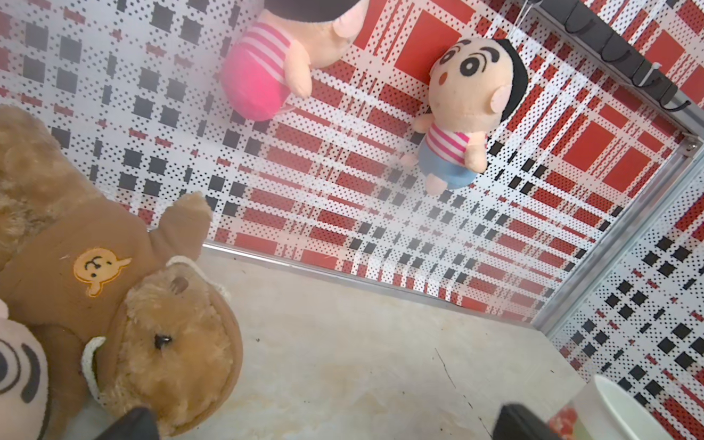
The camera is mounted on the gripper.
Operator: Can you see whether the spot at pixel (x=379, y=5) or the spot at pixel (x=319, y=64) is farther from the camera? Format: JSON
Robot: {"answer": "spot at pixel (x=379, y=5)"}
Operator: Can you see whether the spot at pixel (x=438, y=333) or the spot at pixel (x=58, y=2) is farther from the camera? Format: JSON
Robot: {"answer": "spot at pixel (x=438, y=333)"}
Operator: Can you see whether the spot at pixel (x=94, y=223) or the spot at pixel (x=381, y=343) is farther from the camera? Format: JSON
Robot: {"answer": "spot at pixel (x=381, y=343)"}
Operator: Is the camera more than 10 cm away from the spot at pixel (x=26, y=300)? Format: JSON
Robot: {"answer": true}
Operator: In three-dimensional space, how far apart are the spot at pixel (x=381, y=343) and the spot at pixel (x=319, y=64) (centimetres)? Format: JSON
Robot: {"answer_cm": 35.1}
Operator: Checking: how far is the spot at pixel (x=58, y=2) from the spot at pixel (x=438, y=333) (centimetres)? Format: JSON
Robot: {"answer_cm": 64.4}
